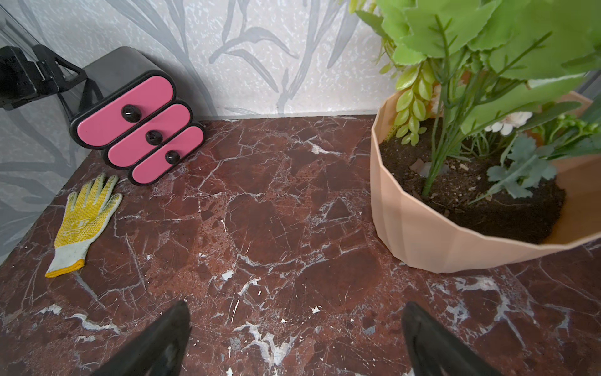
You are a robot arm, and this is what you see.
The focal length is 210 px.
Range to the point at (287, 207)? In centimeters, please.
40.9 centimeters
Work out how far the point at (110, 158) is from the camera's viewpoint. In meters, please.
0.418 meters
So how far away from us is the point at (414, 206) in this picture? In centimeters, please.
18.0 centimeters
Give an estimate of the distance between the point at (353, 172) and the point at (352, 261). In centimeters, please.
16.4 centimeters
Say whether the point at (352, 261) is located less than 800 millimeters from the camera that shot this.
yep
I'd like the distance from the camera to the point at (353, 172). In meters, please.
0.422 meters
